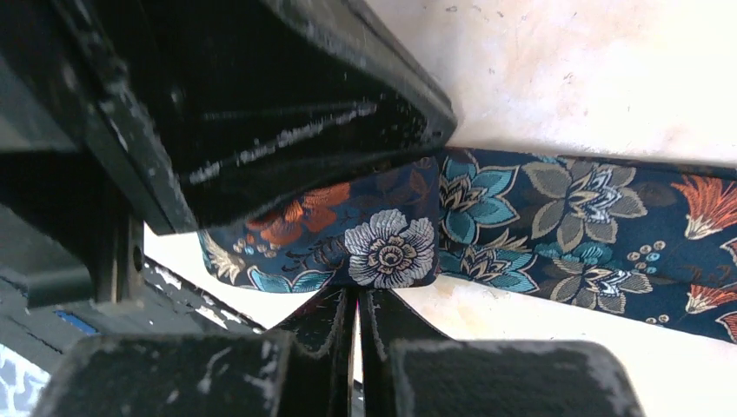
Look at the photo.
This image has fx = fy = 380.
the spot at pixel (648,196) distance to camera - 10.4 cm.
the spot at pixel (242,79) or the spot at pixel (579,106) in front - The spot at pixel (242,79).
the spot at pixel (716,157) depth - 10.9 cm.
the spot at pixel (666,215) z distance from camera - 10.4 cm.
the spot at pixel (220,69) z distance from camera - 6.9 cm.
